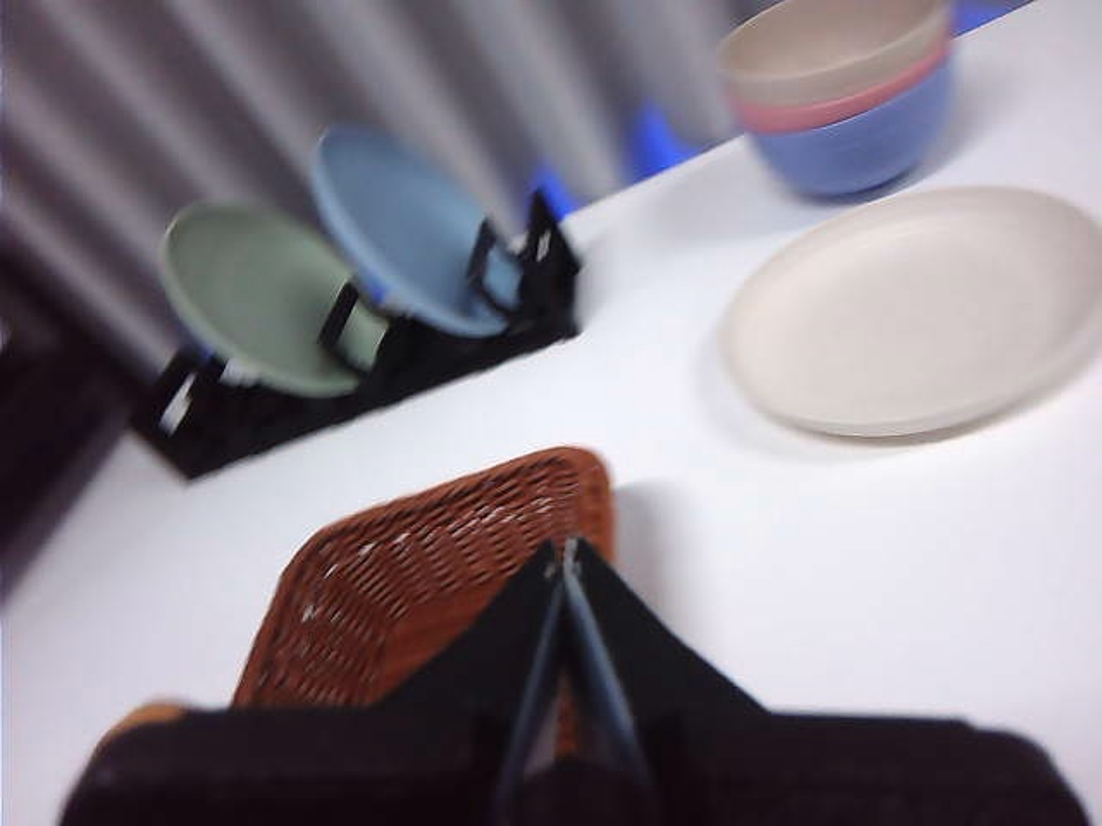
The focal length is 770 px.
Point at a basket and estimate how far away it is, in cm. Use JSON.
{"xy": [433, 568], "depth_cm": 43.4}
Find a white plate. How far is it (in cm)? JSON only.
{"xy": [913, 310], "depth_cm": 44.2}
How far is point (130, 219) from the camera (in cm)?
81.2
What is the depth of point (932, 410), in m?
0.358
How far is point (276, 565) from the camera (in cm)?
55.9
